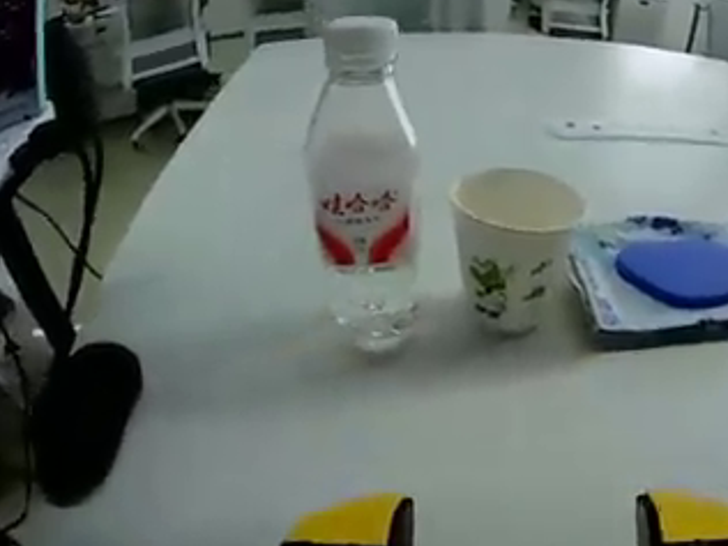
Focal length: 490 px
Depth to the white counter at x=535, y=406, please. Round it. Reply in plain English. -> Looking through the camera, the white counter at x=535, y=406 is about 24 cm away.
i need the depth for the surface at x=521, y=415
Round it. Reply in plain English. -> From the viewpoint of this photo, the surface at x=521, y=415 is 23 cm away.
Tell me whether the surface at x=215, y=296 is closer to the camera than the surface at x=192, y=503. Yes or no? -> no
Which is nearest the camera out of the surface at x=678, y=104 and the surface at x=314, y=196? Reply in plain English. -> Checking the surface at x=678, y=104 against the surface at x=314, y=196, the one with less depth is the surface at x=314, y=196.
Report the depth value at the surface at x=673, y=208. Round it. Reply in plain English. -> The depth of the surface at x=673, y=208 is 37 cm.
Depth to the surface at x=157, y=406, please. Round it. Reply in plain English. -> The surface at x=157, y=406 sits 26 cm from the camera.
